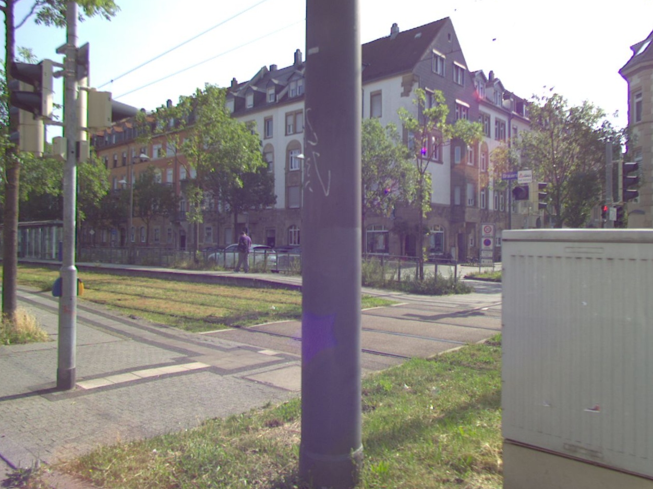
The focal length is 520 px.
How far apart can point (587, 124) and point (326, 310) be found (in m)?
17.0

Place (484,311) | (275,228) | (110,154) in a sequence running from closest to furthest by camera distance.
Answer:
(484,311) → (275,228) → (110,154)

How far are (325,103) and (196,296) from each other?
44.1 feet

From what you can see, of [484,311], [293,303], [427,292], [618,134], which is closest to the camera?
[484,311]

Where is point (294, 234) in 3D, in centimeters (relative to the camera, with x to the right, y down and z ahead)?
(-317, -98, 5298)

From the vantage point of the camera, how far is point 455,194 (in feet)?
147

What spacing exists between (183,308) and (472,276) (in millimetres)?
17642

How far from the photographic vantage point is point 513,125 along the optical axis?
54476mm

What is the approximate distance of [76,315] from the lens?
33.1ft

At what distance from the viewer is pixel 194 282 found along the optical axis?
19983 mm

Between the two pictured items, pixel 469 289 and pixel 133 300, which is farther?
pixel 469 289

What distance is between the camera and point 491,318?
10.9 metres

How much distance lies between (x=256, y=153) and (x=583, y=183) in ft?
48.3

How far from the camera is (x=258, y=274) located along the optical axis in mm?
21299

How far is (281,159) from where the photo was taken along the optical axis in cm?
5093

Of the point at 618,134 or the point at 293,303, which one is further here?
the point at 618,134

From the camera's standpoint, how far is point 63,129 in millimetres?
5224

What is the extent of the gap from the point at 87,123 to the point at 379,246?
1523 inches

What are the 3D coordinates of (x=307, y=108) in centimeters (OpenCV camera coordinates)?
(-10, -71, 278)

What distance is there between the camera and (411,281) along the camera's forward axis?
16.3 meters

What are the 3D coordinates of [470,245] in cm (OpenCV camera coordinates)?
(1337, 12, 4789)

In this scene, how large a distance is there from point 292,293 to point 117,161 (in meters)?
66.6
